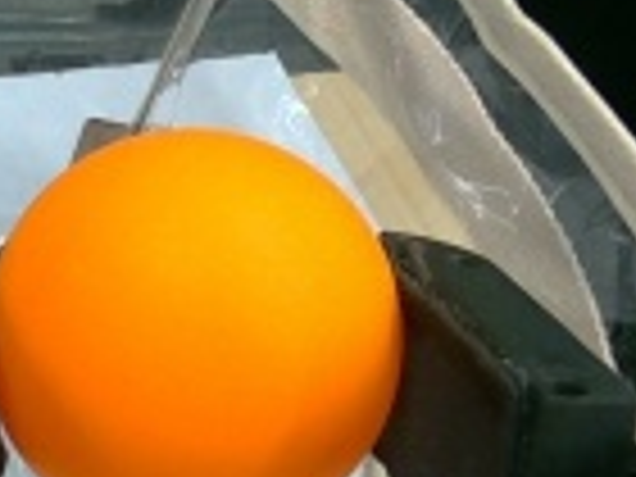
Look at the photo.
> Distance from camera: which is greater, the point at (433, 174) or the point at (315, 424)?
The point at (433, 174).
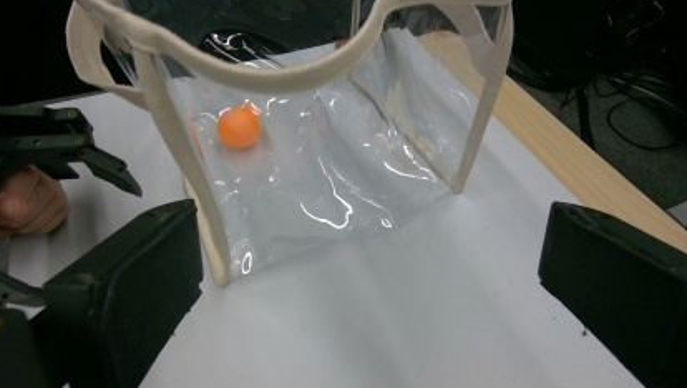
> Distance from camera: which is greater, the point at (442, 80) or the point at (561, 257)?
The point at (442, 80).
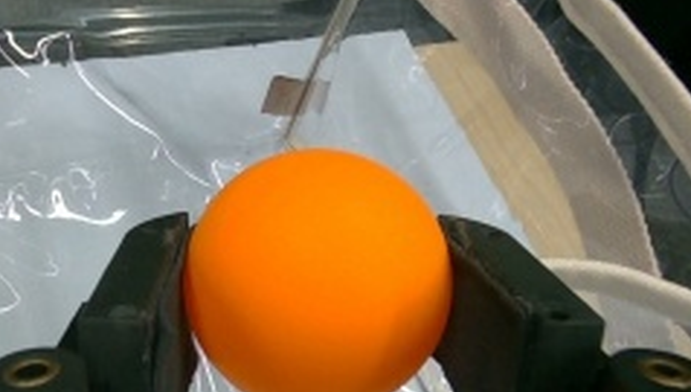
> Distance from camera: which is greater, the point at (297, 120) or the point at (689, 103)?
The point at (297, 120).
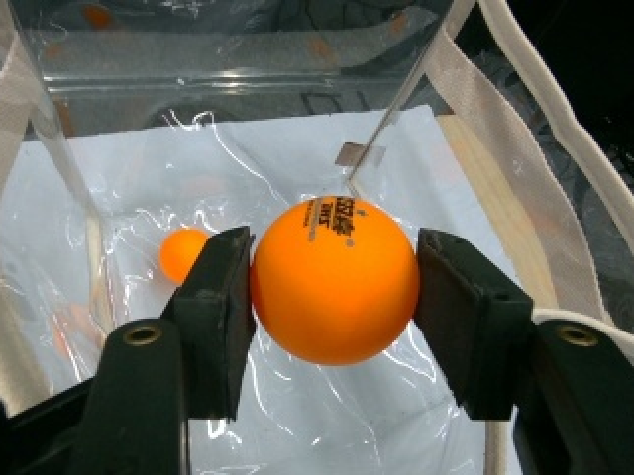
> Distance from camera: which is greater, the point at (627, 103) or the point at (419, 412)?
The point at (627, 103).
